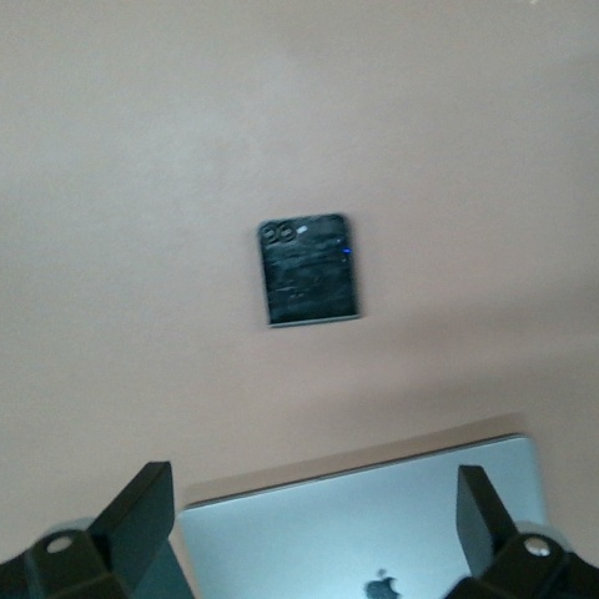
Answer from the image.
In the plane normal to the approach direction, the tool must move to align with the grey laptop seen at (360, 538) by 20 millimetres right and 169 millimetres down.
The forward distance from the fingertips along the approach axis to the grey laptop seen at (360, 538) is 226 millimetres.
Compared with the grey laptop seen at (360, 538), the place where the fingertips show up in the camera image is higher.
